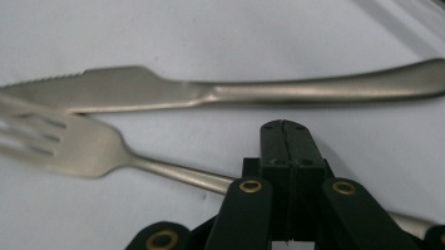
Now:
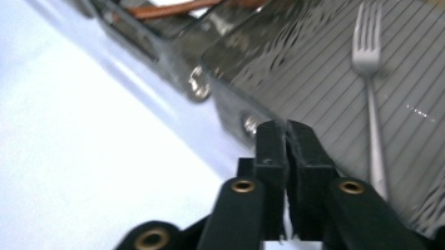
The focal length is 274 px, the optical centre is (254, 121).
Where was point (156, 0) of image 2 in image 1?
out of view
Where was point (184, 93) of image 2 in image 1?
out of view
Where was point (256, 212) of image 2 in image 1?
on the gripper
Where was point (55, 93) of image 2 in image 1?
out of view
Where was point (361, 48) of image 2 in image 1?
out of view
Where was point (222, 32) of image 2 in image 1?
out of view
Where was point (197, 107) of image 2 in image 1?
out of view
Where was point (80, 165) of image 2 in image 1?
out of view
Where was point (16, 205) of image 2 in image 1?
out of view
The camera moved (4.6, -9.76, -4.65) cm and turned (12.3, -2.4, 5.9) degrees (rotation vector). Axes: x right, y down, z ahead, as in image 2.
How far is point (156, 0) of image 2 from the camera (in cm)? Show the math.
Match in image 1: out of view, so can't triangulate
Estimated depth ≈ 27.8 cm
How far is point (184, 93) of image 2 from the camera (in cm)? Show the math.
Match in image 1: out of view, so can't triangulate
Estimated depth ≈ 22.9 cm
